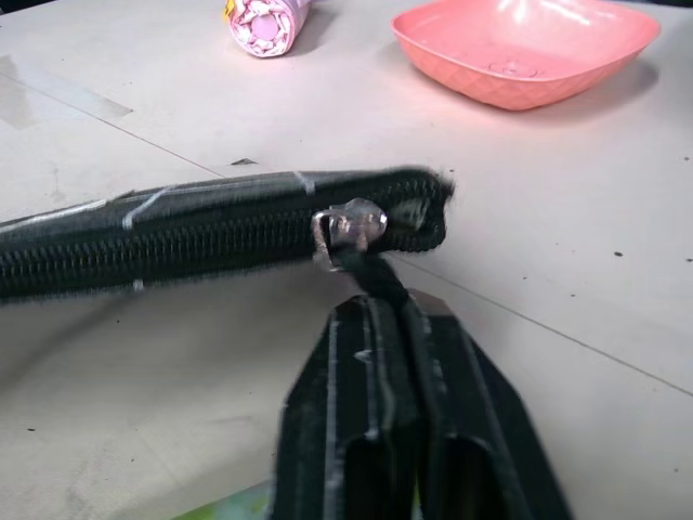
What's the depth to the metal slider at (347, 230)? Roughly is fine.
9 centimeters

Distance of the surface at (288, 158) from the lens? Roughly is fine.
24 centimeters

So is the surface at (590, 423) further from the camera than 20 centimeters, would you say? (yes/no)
No

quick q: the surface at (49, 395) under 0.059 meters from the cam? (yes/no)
No

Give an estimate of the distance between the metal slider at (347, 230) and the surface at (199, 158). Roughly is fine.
19 centimeters

